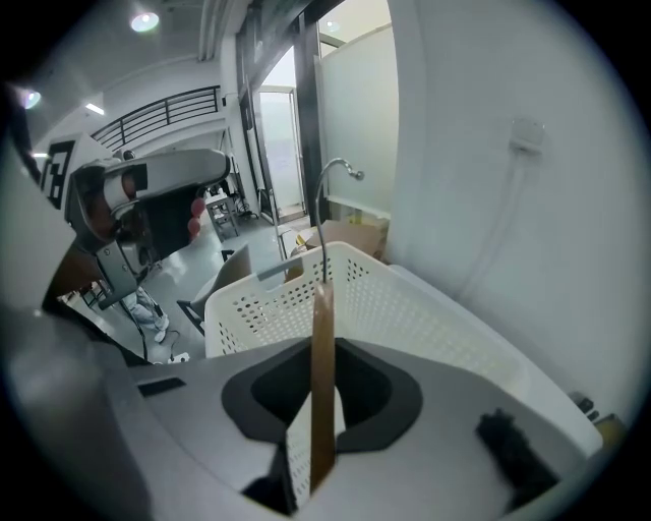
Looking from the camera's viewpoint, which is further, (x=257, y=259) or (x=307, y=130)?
(x=257, y=259)

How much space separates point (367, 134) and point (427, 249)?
2.711ft

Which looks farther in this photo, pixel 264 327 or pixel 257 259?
pixel 257 259

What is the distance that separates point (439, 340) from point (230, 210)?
3295 mm

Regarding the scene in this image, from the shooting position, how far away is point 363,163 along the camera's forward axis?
3.070ft

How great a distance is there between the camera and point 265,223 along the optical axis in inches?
116.88

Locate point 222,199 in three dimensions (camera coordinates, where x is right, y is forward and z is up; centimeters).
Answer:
(-188.7, 235.5, 111.2)

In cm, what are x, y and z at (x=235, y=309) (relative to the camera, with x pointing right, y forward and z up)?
(-15.2, 22.8, -8.1)

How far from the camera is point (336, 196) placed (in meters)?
1.343

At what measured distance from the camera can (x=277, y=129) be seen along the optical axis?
2058mm

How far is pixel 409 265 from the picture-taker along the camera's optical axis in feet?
1.926

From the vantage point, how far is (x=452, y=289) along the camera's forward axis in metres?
0.467

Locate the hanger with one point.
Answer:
[322,356]

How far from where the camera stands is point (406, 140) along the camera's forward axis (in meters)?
0.374

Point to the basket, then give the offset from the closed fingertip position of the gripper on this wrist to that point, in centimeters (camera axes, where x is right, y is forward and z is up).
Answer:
(406, 306), offset (13.0, 10.9, -1.7)

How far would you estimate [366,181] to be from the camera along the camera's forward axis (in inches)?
39.04

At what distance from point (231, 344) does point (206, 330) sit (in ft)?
0.175

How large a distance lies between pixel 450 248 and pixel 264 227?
2945 mm
